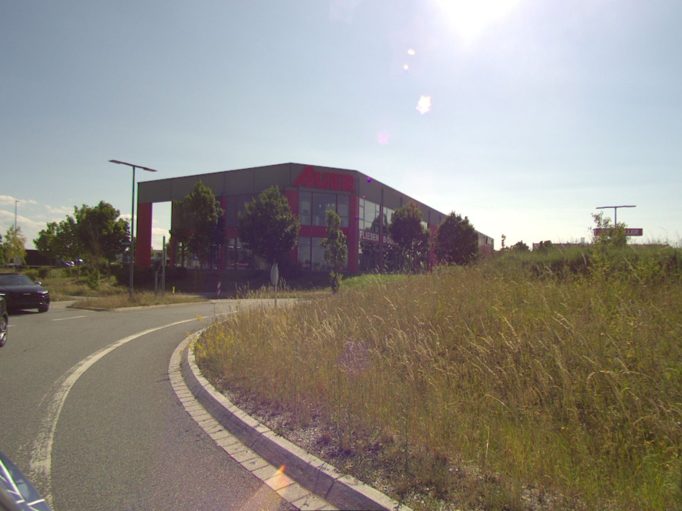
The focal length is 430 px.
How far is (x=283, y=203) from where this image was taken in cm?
3672

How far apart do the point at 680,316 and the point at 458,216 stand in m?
56.1

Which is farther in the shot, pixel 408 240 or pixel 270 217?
pixel 408 240

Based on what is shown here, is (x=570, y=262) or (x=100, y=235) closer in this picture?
(x=570, y=262)

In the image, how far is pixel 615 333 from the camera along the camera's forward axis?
5.22m

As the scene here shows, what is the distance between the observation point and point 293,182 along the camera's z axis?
4257 cm

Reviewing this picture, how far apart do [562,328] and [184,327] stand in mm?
9344

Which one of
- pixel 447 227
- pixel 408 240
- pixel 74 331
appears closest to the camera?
pixel 74 331

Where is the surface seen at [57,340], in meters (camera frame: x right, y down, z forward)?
(-6.40, 1.86, 9.56)

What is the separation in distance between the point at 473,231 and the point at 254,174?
106 ft

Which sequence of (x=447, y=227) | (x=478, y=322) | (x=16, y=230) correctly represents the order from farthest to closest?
(x=16, y=230) > (x=447, y=227) > (x=478, y=322)

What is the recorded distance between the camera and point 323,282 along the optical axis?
38.2m

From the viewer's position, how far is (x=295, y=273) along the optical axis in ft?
128

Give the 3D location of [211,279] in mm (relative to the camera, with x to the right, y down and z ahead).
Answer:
(-12667, 2320, 41513)

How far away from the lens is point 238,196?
4536 centimetres

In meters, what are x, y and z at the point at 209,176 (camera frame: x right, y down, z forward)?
(-14.78, -8.59, 47.56)

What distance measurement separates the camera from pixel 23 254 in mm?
54388

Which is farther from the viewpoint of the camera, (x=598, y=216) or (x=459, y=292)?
(x=598, y=216)

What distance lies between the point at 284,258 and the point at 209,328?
27.7m

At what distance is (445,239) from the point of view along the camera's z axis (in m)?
59.4

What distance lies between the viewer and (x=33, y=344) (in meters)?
9.00

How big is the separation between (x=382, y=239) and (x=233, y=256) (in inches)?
708

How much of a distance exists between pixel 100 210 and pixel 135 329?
126 feet
